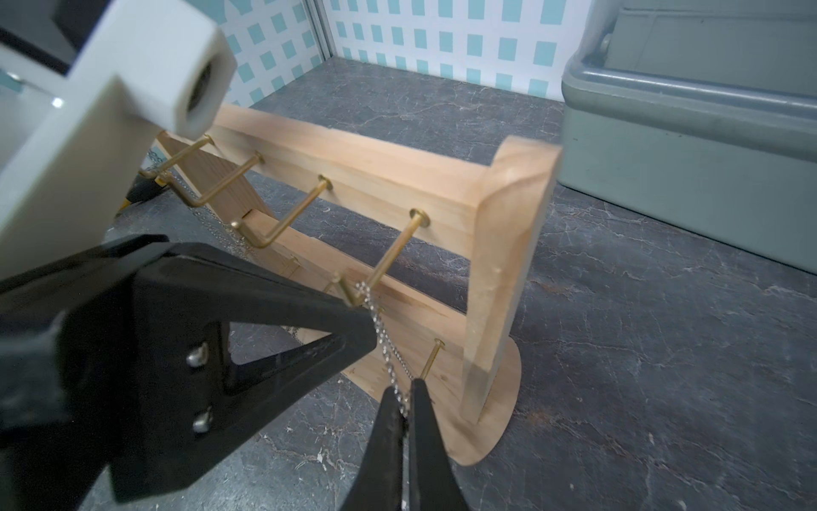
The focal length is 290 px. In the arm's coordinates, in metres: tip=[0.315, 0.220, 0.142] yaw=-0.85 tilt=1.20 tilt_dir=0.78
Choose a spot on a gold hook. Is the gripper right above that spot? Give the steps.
Gold hook: pixel (393, 252)
Spot straight below the gripper: (434, 468)
Offset right in the picture: about 0.005 m (as if seen from straight overhead; perspective puts the point's pixel left of the landing spot)
Offset up in the picture: about 0.025 m
Picture right, in the arm's axes = (cos(yaw), sin(yaw)) = (cos(-0.85), sin(-0.85)) = (0.660, -0.751)
Picture up, in the arm's axes = (-sin(yaw), cos(yaw)) = (0.751, 0.660)
Move = offset right * picture right + offset up * picture up = 0.005 * (0.660, -0.751) + 0.025 * (0.751, 0.660) = (0.022, 0.013) m
Target = tip + move = (0.315, 0.220) + (0.022, 0.013) = (0.337, 0.233) m
Distance to move = sqrt(0.022^2 + 0.013^2) = 0.026 m
Lined up (within 0.02 m)? 0.026 >= 0.02, so no
